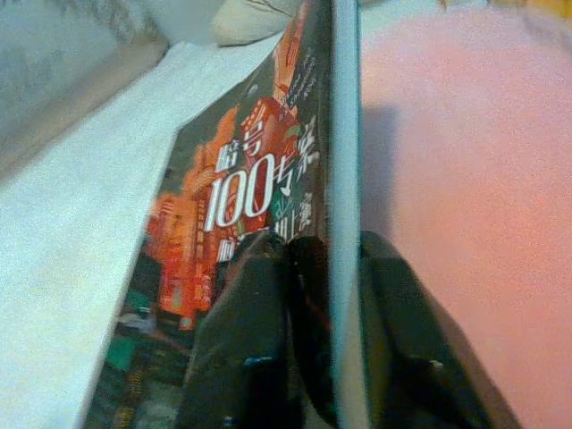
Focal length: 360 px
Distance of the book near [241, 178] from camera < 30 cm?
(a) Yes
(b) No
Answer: a
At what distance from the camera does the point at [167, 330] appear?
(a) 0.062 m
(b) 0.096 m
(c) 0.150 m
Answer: c
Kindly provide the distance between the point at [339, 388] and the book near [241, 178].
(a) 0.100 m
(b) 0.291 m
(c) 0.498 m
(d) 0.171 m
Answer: a
